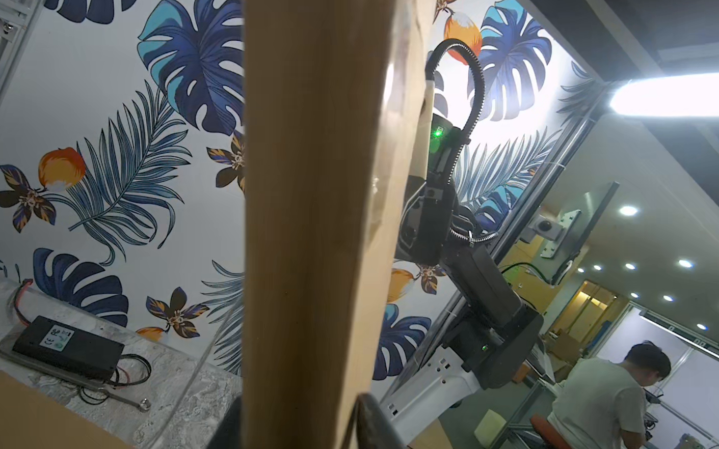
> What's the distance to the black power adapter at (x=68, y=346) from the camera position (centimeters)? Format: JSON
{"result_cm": 46.8}
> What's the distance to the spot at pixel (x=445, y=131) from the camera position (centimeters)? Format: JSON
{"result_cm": 33.5}
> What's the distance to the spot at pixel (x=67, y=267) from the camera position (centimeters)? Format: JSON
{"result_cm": 60.5}
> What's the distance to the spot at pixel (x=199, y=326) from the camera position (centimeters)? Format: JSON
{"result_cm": 72.1}
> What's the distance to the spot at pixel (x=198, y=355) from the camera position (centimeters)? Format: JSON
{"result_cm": 73.9}
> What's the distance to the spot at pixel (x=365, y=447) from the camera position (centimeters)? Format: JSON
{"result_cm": 7.5}
